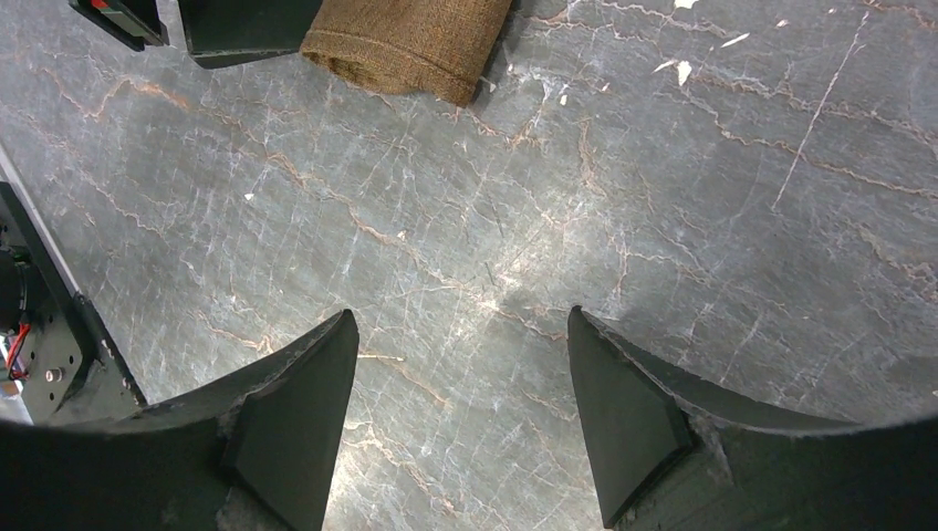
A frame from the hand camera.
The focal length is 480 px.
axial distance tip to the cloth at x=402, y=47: 10.5 cm.
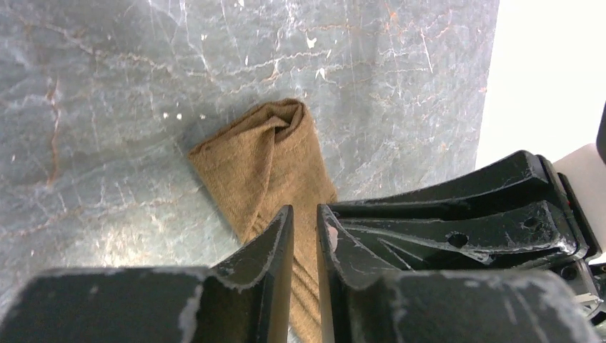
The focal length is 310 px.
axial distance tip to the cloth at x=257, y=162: 3.7 cm.
